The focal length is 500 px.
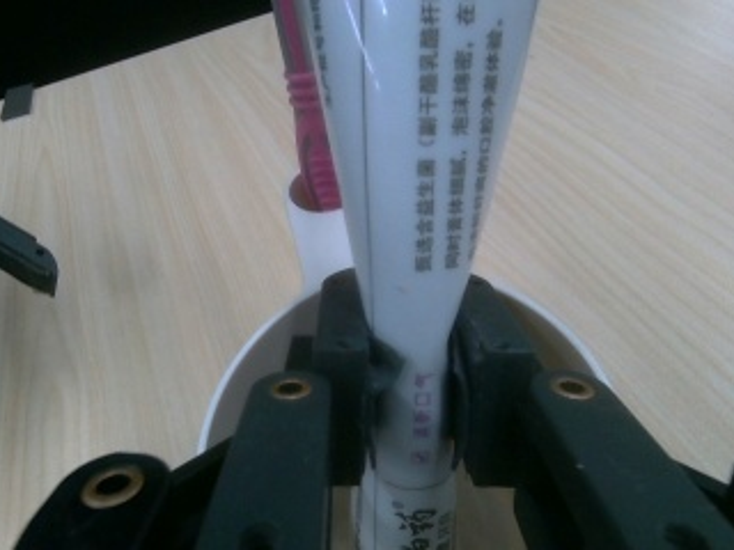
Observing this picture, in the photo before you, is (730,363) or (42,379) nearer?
(730,363)

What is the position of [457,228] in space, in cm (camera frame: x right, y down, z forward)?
(1.2, -0.6, 6.7)

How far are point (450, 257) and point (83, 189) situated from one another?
300 millimetres

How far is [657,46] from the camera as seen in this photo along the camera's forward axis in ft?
1.095

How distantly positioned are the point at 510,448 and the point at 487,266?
6.44 inches

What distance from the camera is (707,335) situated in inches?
7.96

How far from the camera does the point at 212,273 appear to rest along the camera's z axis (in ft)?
0.812

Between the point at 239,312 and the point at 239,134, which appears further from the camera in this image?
the point at 239,134

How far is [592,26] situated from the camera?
358 millimetres

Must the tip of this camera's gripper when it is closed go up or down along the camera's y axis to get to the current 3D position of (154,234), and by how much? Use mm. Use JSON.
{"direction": "up", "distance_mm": 28}

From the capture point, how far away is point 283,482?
2.09 inches

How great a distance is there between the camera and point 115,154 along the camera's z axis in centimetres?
31.9

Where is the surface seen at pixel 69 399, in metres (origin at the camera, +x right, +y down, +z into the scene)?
(-0.128, 0.054, 0.211)

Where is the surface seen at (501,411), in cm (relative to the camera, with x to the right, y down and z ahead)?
(2.0, 2.0, 7.5)

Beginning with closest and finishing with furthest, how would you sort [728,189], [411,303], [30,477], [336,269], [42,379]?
[411,303] → [336,269] → [30,477] → [42,379] → [728,189]

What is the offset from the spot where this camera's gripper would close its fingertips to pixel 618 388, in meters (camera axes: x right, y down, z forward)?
(0.090, 0.037, 0.079)

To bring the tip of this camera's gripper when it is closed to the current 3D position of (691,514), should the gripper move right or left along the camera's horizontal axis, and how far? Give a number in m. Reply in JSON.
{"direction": "right", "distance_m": 0.026}

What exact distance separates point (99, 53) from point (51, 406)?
38.7 cm

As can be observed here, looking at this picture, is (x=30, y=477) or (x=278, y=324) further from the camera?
(x=30, y=477)

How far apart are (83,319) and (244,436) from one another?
0.708 feet

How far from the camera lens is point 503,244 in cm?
24.1

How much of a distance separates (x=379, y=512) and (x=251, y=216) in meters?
0.206

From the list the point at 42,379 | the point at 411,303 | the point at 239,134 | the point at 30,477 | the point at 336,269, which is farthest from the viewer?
the point at 239,134

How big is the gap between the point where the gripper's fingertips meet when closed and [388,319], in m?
0.036

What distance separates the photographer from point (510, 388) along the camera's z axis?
74mm

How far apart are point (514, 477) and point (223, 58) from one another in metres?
0.388

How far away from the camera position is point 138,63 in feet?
1.286
